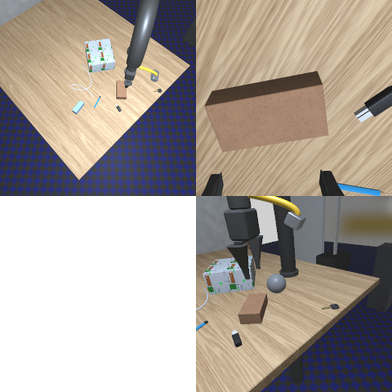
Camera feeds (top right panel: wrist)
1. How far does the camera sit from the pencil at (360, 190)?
33.6 centimetres.
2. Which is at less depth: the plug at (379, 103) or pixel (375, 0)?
Pixel (375, 0).
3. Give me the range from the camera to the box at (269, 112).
23.7 centimetres.
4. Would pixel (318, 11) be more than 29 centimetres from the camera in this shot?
No.
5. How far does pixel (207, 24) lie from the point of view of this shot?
22.8 centimetres.
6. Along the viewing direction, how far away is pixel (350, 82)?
26.7 centimetres.
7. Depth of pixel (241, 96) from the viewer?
23.4 centimetres.
